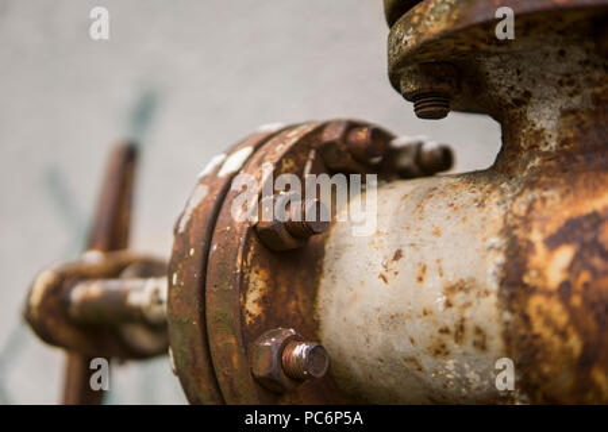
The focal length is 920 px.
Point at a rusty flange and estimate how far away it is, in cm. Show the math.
Position in the image: (249, 269)
Edges: (200, 401), (306, 123)
Span in the image = √((306 − 200)² + (401 − 123)²) = 298 px
Actual span ≈ 15.9 cm
Depth = focal length × actual span ÷ span in the image = 920 × 15.9 ÷ 298 = 49.1 cm
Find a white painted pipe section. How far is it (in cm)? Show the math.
Position in the image: (416, 294)
Edges: (389, 402), (446, 178)
Span in the image = √((446 − 389)² + (402 − 178)²) = 231 px
Actual span ≈ 11.6 cm
Depth = focal length × actual span ÷ span in the image = 920 × 11.6 ÷ 231 = 46.2 cm
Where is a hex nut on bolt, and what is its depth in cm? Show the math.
Position in the image: (287, 359)
Edges: (250, 359), (328, 361)
Span in the image = √((328 − 250)² + (361 − 359)²) = 78 px
Actual span ≈ 4.0 cm
Depth = focal length × actual span ÷ span in the image = 920 × 4.0 ÷ 78 = 47.2 cm
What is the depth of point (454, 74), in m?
0.46
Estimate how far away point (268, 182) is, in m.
0.49
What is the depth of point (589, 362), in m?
0.41
